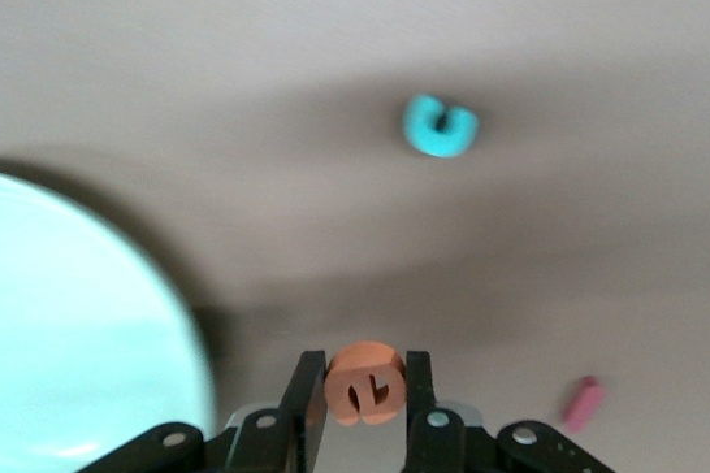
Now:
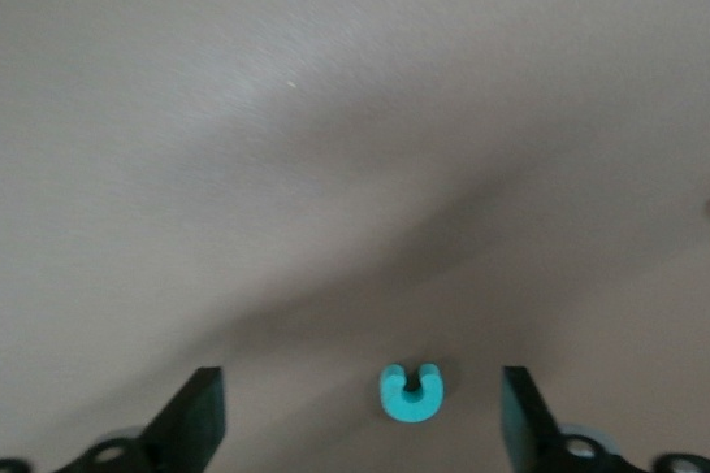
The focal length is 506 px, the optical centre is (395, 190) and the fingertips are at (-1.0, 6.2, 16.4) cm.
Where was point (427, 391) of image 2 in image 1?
[457, 128]
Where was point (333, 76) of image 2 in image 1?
out of view
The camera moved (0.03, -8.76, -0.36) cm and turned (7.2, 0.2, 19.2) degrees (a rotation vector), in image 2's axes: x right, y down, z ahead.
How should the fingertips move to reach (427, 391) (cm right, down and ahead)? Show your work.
In image 1: (457, 128)
Lens distortion: small
With the camera's turn undone = (457, 128) rotated by (-7.2, -0.2, -19.2) degrees = (442, 174)
Shift in y = 174 − 391 = -217 px
Pixels from centre = 174 − 190 = -16 px
Depth = (focal length × move down − pixels from centre × move ahead) / shift = (506 × (-8.76) − (-16) × (-0.36)) / (-217) = (-4432.56 − 5.76) / (-217) = -4438.32 / (-217) = 20.5 cm
Right of the camera = (x − centre x) × depth / focal length = (427 − 395) × 20.5 / 506 = 1.3 cm
Down from the camera = (y − centre y) × depth / focal length = (391 − 190) × 20.5 / 506 = 8.1 cm
Offset = (right, down, depth) − fingertips = (1.3, 8.1, 20.5) − (-1.0, 6.2, 16.4) = (2.3, 1.9, 4.1) cm
Between the fingers? no
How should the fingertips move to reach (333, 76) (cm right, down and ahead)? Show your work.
In image 1: out of view, so can't triangulate
Depth by eye ≈ 18.7 cm
Right of the camera = (x − centre x) × depth / focal length = (333 − 395) × 18.7 / 506 = -2.3 cm
Down from the camera = (y − centre y) × depth / focal length = (76 − 190) × 18.7 / 506 = -4.2 cm
Offset = (right, down, depth) − fingertips = (-2.3, -4.2, 18.7) − (-1.0, 6.2, 16.4) = (-1.3, -10.4, 2.3) cm
Between the fingers? no
